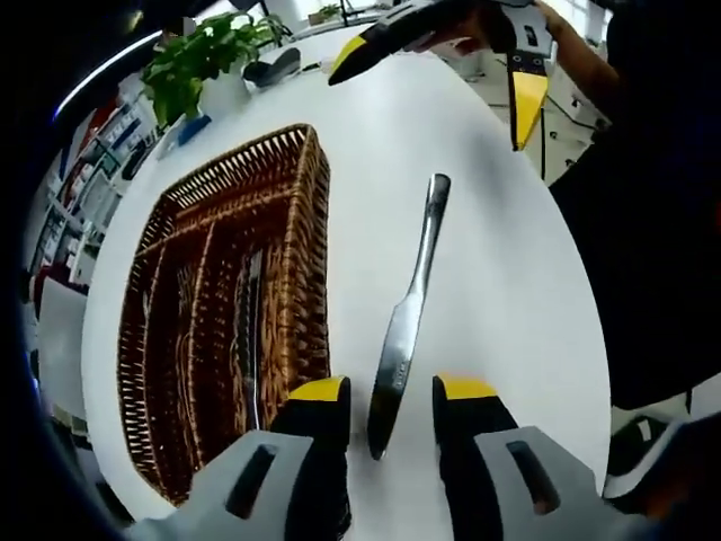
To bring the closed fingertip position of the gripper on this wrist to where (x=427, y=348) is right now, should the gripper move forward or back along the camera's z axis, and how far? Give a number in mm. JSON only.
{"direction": "forward", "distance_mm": 20}

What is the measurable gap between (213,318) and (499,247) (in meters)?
0.222

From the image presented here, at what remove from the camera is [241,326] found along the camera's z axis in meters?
0.161

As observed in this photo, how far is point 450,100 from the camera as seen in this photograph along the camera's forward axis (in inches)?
9.99

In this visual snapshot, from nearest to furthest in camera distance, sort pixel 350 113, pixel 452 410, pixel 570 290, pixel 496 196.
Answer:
pixel 452 410, pixel 570 290, pixel 496 196, pixel 350 113

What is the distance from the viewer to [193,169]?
30.0 cm

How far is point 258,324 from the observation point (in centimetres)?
16.1

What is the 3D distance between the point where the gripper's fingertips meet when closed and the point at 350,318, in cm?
4.6

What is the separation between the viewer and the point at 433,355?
143mm

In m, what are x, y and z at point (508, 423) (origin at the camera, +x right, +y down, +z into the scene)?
(0.044, 0.051, 0.064)

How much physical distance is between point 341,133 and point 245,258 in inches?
7.18

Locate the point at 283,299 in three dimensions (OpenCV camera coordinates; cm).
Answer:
(-5.1, 1.1, 11.4)

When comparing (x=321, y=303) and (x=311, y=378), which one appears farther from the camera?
(x=321, y=303)

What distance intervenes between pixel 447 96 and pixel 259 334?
368 mm

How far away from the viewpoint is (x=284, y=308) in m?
0.112

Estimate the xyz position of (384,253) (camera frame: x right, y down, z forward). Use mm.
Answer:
(1, -18, 175)

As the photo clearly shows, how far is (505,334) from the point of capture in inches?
5.53

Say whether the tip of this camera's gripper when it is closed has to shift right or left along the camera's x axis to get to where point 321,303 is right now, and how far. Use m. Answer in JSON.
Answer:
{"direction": "left", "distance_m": 0.039}

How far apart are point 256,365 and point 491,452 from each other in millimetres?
159

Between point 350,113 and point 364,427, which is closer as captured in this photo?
point 364,427

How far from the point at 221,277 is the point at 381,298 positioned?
12.9 centimetres

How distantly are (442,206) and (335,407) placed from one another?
0.163 m

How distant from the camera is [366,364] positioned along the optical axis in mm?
146

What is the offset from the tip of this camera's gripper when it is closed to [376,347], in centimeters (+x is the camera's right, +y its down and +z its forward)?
(-0.2, -0.5, 2.5)

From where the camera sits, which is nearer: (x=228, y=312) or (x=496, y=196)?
(x=228, y=312)

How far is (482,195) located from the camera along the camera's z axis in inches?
7.24

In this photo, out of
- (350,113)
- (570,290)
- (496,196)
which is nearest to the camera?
(570,290)
